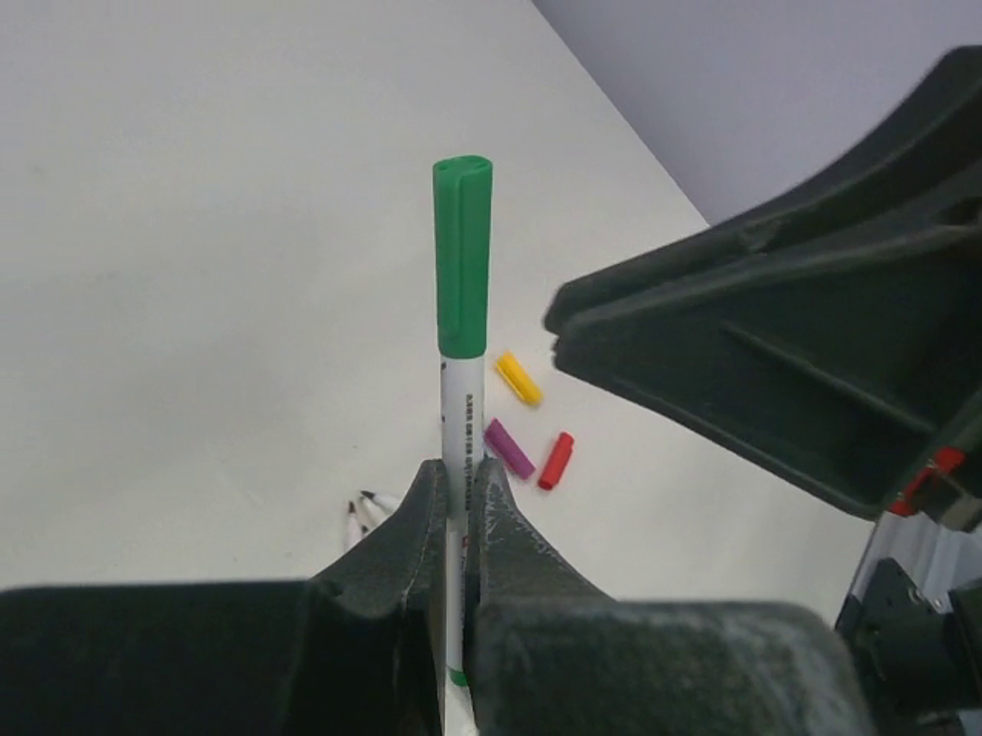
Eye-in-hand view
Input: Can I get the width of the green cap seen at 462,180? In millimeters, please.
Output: 11 mm
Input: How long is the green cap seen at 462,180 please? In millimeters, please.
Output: 41 mm
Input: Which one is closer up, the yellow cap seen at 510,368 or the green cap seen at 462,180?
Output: the green cap
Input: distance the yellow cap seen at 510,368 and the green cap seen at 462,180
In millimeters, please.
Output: 293 mm
